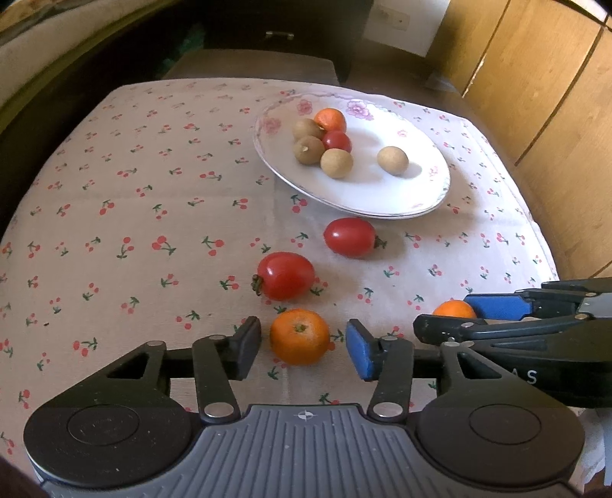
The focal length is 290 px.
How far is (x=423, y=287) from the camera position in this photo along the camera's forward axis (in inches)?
8.25

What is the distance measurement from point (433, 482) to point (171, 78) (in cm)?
48.6

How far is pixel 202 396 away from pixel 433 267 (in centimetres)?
20.7

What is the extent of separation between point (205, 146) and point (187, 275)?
140 mm

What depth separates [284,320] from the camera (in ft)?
0.506

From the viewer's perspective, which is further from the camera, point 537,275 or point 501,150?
point 501,150

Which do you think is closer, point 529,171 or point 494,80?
point 529,171

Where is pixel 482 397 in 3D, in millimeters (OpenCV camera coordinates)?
(46, 36, 58)

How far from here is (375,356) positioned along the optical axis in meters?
0.102

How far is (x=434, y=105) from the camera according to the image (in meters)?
1.017

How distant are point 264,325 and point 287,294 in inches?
1.01

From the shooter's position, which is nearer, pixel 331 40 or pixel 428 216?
pixel 428 216

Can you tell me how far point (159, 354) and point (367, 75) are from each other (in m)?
1.278

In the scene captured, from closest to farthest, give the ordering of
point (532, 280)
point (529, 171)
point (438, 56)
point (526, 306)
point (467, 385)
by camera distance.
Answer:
point (467, 385)
point (526, 306)
point (532, 280)
point (529, 171)
point (438, 56)

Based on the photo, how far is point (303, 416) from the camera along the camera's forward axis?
0.195 ft

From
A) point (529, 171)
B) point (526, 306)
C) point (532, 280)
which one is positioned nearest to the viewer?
point (526, 306)

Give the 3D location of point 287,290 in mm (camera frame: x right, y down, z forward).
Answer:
(-10, 19, 169)

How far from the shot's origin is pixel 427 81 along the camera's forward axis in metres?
1.117

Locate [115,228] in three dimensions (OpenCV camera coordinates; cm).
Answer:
(-14.5, -2.4, 18.5)

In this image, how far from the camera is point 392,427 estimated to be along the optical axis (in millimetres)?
54

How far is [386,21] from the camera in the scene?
3.140 ft

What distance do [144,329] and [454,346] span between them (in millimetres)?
168

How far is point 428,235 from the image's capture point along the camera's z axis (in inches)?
9.37
